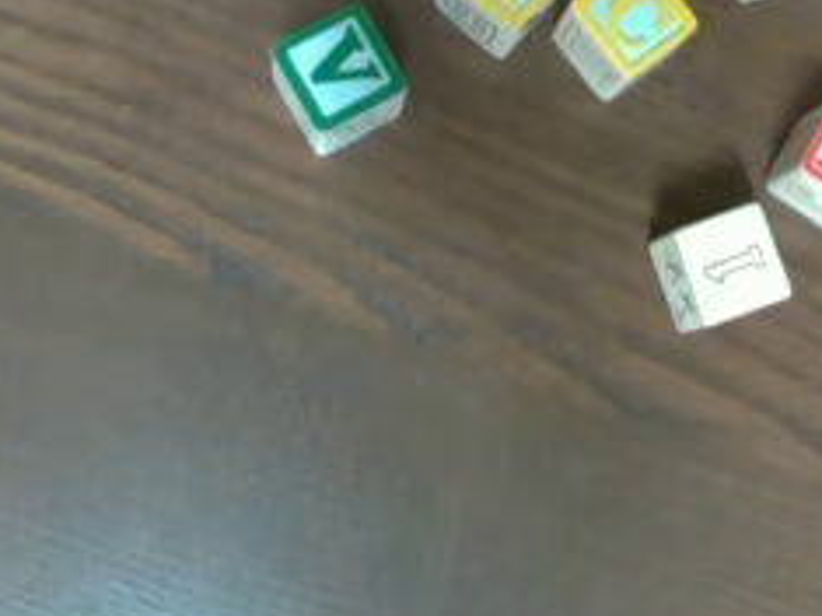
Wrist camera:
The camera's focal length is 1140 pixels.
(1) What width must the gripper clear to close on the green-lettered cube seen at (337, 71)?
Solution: 0.033 meters
